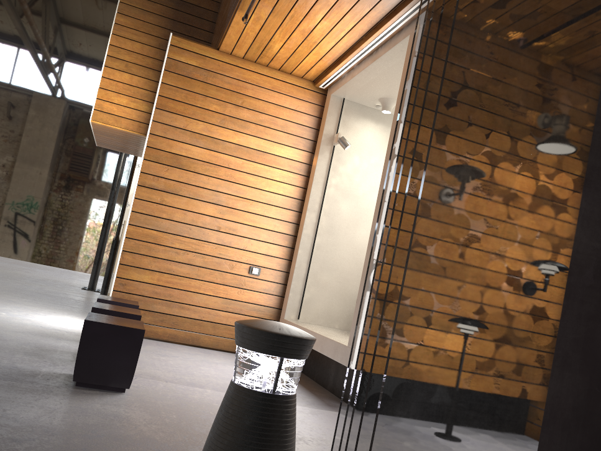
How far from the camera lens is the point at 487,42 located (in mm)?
1481

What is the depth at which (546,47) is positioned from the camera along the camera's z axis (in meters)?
1.54

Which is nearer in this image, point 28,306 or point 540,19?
point 540,19

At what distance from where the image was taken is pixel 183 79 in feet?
18.7

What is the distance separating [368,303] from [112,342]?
210cm

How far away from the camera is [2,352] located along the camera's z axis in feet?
11.8

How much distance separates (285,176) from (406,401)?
474cm

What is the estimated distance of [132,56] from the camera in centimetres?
670

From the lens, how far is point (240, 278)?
19.0 ft

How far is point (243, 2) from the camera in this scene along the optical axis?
15.5ft

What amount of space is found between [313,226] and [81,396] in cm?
334

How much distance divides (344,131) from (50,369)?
3.83 m

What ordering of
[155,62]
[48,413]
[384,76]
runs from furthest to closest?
[155,62] > [384,76] > [48,413]

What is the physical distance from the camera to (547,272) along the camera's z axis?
4.96 ft

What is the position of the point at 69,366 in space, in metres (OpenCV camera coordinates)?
(-1.53, 0.93, 3.61)

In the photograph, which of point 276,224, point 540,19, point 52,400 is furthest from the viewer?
point 276,224

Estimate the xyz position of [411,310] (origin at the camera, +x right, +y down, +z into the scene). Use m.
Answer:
(0.28, 0.21, 1.38)

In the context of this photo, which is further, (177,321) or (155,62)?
(155,62)

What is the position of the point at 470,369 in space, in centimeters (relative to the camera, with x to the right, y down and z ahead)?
(44, 37, 142)

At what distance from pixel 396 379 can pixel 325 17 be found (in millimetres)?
3922

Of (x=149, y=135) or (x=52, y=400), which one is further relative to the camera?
(x=149, y=135)

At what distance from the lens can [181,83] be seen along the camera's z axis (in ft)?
18.7

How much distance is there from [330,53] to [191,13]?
251 centimetres
